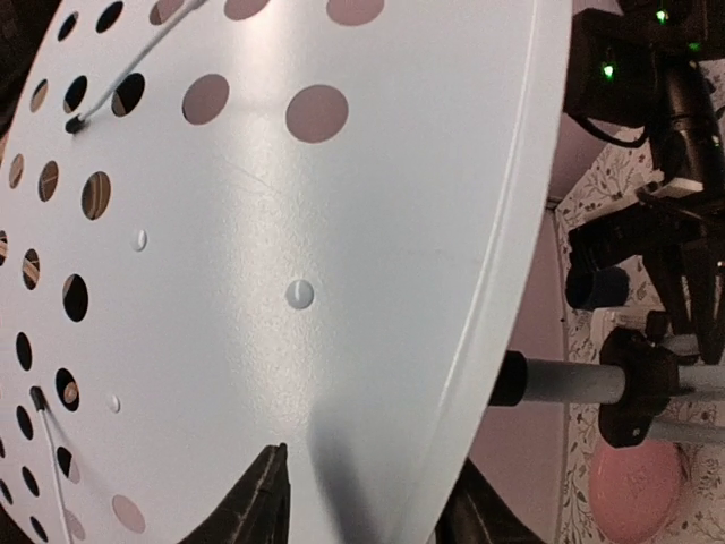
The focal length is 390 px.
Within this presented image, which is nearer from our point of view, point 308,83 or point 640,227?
point 308,83

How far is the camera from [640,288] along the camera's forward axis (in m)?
0.510

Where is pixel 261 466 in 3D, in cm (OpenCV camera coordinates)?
(-2.3, 4.6, 7.9)

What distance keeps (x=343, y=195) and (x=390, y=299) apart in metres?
0.032

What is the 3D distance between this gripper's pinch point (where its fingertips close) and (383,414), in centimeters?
1.5

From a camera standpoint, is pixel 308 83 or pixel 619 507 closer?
pixel 308 83

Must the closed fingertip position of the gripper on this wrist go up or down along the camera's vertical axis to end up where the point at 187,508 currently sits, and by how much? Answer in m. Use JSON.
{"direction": "down", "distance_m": 0.035}

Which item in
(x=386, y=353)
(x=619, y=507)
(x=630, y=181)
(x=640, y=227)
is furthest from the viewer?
(x=630, y=181)

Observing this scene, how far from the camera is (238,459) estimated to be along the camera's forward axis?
0.347 feet

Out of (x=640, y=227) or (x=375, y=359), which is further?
(x=640, y=227)

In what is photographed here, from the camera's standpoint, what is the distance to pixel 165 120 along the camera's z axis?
0.410 ft

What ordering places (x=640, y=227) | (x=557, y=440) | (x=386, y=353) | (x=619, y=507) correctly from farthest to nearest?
(x=557, y=440), (x=619, y=507), (x=640, y=227), (x=386, y=353)

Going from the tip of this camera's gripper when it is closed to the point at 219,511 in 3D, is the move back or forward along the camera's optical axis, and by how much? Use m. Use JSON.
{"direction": "back", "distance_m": 0.032}

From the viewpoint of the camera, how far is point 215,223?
116mm

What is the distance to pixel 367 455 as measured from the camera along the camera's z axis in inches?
3.69

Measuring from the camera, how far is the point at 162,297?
12.0 centimetres

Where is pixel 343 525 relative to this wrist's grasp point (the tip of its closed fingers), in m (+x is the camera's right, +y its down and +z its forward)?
(-0.005, 0.022, 0.000)

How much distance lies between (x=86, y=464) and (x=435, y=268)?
168 mm

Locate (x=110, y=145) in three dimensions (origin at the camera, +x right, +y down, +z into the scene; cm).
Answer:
(-10.2, -5.0, 13.1)

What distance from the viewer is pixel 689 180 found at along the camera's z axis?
0.551 feet

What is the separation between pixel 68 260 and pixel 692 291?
1.069 ft

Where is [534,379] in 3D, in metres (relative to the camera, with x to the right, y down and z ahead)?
(0.072, 0.046, 0.143)

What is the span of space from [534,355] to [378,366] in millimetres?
744

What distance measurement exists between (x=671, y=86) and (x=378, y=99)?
218mm

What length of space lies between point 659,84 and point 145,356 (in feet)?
0.999

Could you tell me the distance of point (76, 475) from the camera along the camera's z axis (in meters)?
0.127

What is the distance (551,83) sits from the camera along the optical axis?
0.251ft
